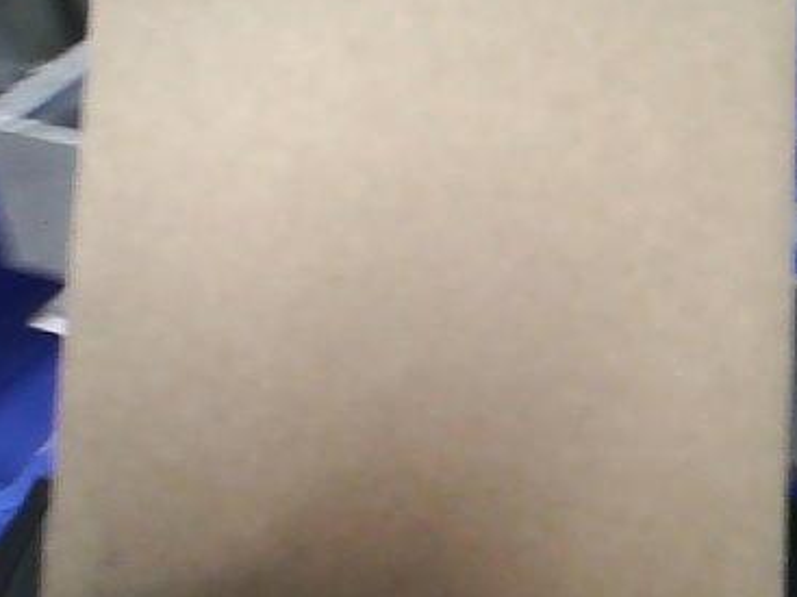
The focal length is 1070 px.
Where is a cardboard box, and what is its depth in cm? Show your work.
Location: (428, 268)
Opposite edges: (73, 278), (791, 299)
Size in the image = √((791 - 73)² + (299 - 278)²) = 718 px
Physical size ≈ 5.5 cm
Depth = focal length · physical size / size in the image = 1070 · 5.5 / 718 = 8.2 cm
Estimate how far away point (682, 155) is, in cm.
8.0
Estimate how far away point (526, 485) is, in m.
0.08
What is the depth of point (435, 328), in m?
0.08
